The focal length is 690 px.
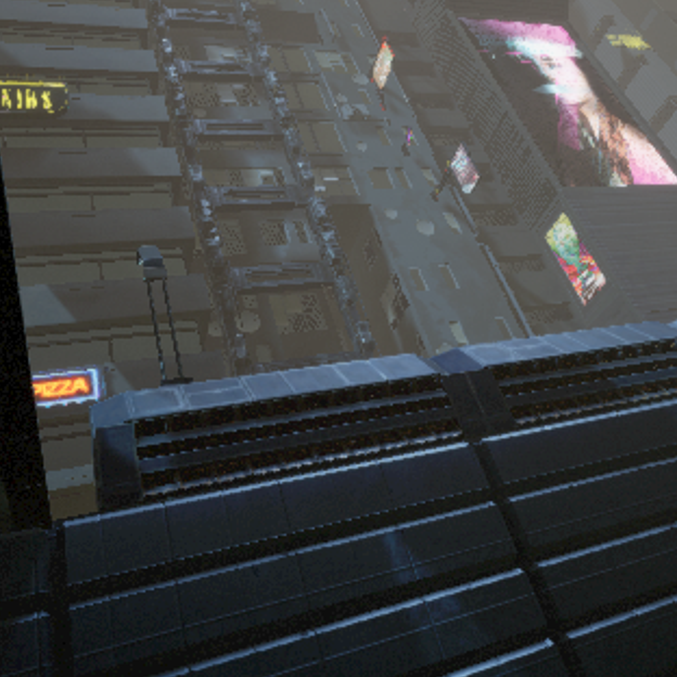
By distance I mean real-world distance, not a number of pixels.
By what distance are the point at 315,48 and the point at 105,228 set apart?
1969 centimetres

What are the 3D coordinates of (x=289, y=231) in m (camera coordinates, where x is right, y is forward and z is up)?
(-2.04, 29.19, 4.64)

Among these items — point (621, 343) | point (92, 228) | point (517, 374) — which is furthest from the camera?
point (92, 228)

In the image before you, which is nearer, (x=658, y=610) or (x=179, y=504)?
(x=179, y=504)

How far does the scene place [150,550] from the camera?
28.8 ft

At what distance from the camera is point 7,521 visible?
8629mm

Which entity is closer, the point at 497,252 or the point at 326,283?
the point at 326,283

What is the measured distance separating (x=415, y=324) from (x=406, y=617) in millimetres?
20247

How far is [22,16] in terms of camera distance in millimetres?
27746

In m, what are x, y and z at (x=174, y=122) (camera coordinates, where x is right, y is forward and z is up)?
(-6.89, 28.68, 9.17)

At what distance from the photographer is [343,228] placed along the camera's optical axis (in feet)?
106

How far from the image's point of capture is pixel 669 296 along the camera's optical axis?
102 feet

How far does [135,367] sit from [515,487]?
13.3m

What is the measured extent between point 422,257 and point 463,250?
223cm

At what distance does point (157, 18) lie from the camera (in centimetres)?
3123

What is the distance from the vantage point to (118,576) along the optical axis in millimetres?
8554

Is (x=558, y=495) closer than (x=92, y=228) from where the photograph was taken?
Yes

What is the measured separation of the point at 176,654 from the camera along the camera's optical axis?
8325 mm

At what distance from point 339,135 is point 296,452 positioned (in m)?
25.7

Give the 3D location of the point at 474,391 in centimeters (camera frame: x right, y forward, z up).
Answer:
(231, 1185, -86)

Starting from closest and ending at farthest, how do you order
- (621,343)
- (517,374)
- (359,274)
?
1. (517,374)
2. (621,343)
3. (359,274)

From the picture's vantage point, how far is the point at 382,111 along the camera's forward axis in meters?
35.4

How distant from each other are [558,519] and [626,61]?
64.4 m
